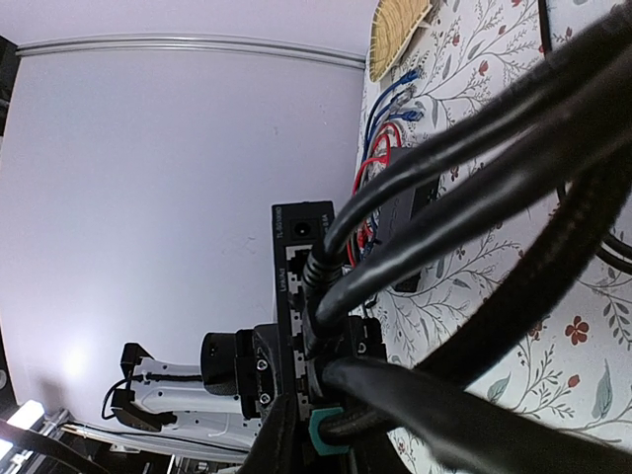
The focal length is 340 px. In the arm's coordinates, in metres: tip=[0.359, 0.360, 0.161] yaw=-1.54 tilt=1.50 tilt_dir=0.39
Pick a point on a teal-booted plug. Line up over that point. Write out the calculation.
Teal-booted plug: at (326, 449)
Going straight down, the gripper lands at: (615, 372)
Gap right in the picture ≈ 0.021 m (as if seen from straight overhead; perspective puts the point's pixel left of the landing spot)
Gap up in the picture ≈ -0.017 m
Picture right, in the arm's axes = (cos(yaw), sin(yaw)) = (cos(-1.54), sin(-1.54)) = (0.031, -1.000)
Picture up, in the arm's axes = (-sin(yaw), cos(yaw)) = (1.000, 0.031)
Move = gap right × picture right + gap up × picture up = 0.021 × (0.031, -1.000) + (-0.017) × (1.000, 0.031) = (-0.016, -0.022) m
Goal = tip + move = (0.359, 0.360) + (-0.016, -0.022) = (0.343, 0.338) m
Distance to move = √((-0.016)² + (-0.022)²) = 0.027 m
Lined up already (within 0.02 m)? 0.027 ≥ 0.02, so no
